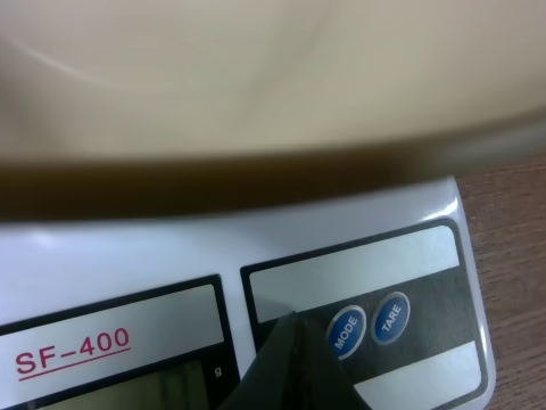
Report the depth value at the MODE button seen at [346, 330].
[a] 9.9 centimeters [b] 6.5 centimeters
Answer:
a
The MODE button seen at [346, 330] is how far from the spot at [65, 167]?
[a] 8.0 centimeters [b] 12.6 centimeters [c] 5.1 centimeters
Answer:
a
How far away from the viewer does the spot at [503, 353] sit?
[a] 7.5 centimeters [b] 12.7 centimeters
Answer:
b
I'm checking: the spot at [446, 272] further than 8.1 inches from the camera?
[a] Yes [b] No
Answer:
b
